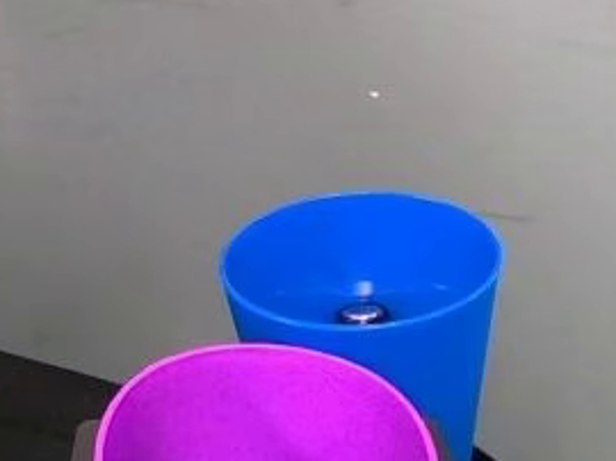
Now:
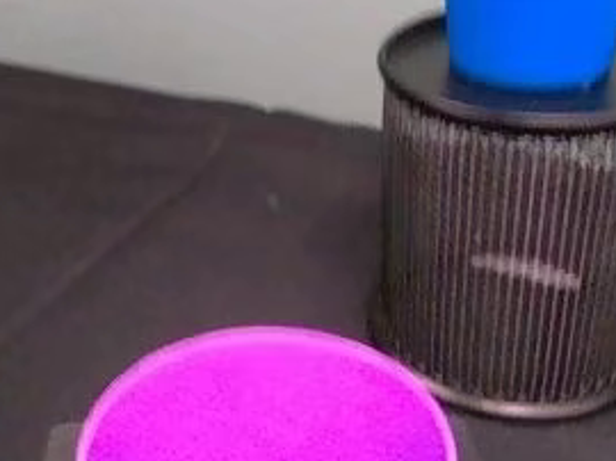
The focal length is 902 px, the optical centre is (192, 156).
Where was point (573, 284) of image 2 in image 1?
out of view
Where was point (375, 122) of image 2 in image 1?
hidden
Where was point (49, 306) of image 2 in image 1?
out of view
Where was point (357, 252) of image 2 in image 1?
out of view
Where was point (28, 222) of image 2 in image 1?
out of view
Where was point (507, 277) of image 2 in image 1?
out of view
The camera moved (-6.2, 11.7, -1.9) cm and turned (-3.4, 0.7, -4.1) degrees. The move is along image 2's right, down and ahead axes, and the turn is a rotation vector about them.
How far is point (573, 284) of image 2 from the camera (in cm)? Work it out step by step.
In image 1: out of view, so can't triangulate
Depth by eye ≈ 24.0 cm
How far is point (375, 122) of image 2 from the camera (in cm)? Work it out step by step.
In image 1: hidden, so can't triangulate
Depth by eye ≈ 78.3 cm
